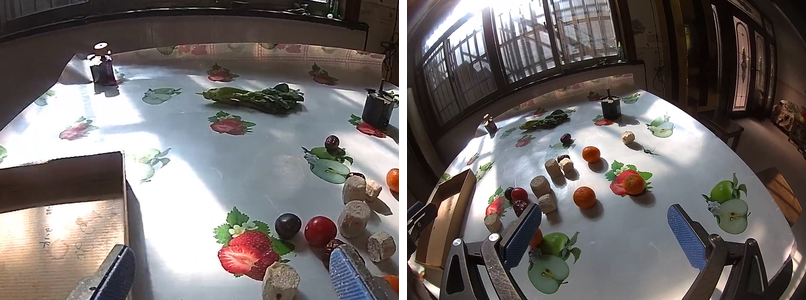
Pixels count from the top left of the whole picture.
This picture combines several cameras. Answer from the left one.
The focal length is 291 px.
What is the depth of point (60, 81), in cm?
60.8
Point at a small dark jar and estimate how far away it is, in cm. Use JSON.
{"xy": [102, 63], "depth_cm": 61.6}
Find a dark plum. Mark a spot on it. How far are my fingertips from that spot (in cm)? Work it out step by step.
Where the fingertips would meet: at (232, 244), depth ≈ 13.1 cm
Dark plum: at (287, 226), depth ≈ 27.7 cm
Forward = object depth − fingertip depth = 27.7 − 13.1 = 14.6 cm
Right of the fingertips ≈ 5.4 cm
Down from the fingertips ≈ 2.2 cm
Distance = √(forward² + right² + down²) = √(14.6² + 5.4² + 2.2²) = 15.7 cm
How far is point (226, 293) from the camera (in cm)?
23.0
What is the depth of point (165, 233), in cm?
28.2
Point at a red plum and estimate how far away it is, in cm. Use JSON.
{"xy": [320, 230], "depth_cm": 26.5}
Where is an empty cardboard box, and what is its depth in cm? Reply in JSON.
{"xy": [46, 256], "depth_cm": 23.7}
